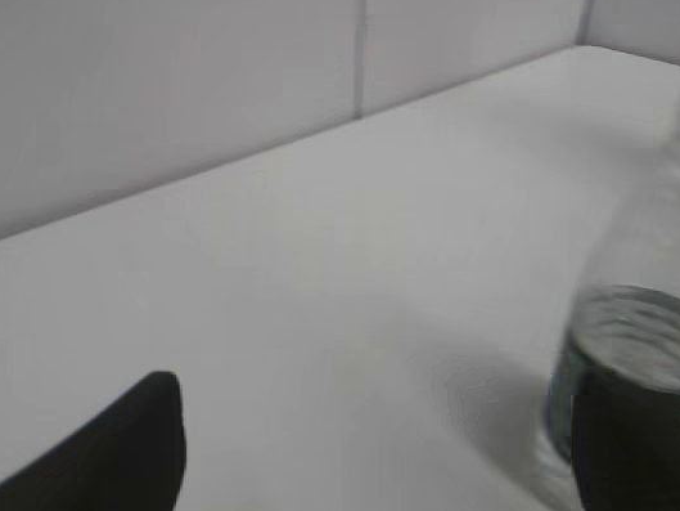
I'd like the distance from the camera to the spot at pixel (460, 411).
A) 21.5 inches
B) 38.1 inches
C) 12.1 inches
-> C) 12.1 inches
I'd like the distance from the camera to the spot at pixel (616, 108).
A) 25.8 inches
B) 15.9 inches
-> A) 25.8 inches
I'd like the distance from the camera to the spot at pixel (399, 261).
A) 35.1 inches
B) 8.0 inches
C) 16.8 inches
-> C) 16.8 inches
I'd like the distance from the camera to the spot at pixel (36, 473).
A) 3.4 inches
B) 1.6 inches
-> A) 3.4 inches
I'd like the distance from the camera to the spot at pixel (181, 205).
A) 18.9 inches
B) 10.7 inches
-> A) 18.9 inches
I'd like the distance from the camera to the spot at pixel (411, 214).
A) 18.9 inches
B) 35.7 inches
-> A) 18.9 inches
